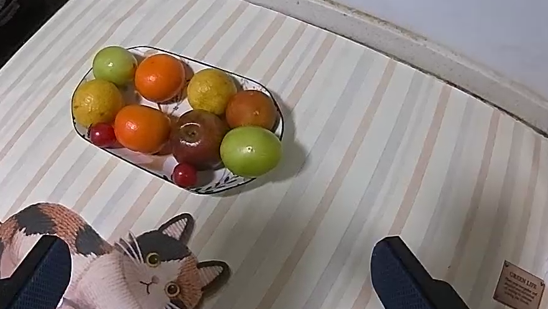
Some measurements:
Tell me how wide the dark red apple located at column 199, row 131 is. 5.2 centimeters
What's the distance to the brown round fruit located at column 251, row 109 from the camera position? 40.3 centimeters
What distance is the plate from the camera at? 41.7 centimeters
